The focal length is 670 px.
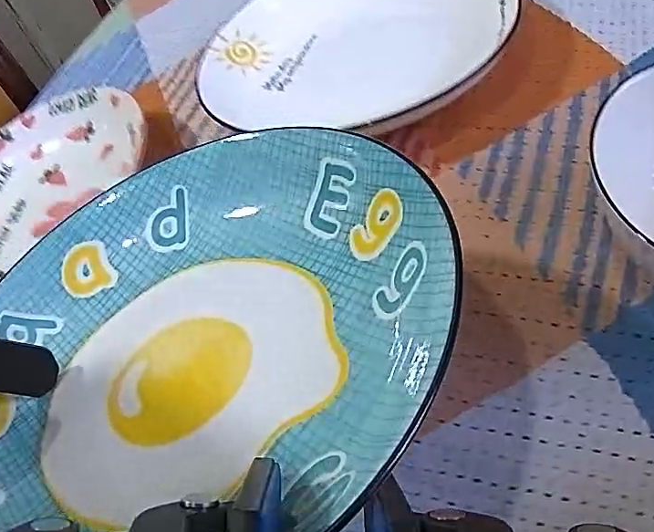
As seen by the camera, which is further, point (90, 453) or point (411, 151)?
point (411, 151)

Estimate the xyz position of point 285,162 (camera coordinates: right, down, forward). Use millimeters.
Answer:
(-14, -35, 231)

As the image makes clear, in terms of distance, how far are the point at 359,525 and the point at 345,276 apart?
101mm

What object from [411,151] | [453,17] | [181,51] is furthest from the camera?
[181,51]

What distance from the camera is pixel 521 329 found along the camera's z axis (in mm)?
270

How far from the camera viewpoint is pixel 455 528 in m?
0.091

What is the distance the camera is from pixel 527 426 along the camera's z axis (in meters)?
0.243

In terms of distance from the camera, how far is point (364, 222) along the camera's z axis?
20.4 cm

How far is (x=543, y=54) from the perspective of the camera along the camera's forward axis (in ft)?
1.216

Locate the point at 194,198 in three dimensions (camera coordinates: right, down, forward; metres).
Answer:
(-0.048, -0.025, 0.245)

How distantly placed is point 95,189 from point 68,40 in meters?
1.676

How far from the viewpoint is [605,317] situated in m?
0.259

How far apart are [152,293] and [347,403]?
0.099 metres

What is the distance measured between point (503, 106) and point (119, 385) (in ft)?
0.815

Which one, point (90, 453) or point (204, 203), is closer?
point (90, 453)

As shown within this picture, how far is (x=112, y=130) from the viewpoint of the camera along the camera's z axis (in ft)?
1.460

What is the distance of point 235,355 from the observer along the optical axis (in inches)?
8.07

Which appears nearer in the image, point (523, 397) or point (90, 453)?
point (90, 453)

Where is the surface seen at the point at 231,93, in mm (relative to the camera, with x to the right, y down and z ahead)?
(-59, -108, 412)

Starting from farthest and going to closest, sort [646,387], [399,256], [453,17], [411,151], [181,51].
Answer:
[181,51], [453,17], [411,151], [646,387], [399,256]

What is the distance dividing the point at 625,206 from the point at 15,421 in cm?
23.7

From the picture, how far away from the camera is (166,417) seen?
198mm

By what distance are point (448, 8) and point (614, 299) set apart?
0.230m
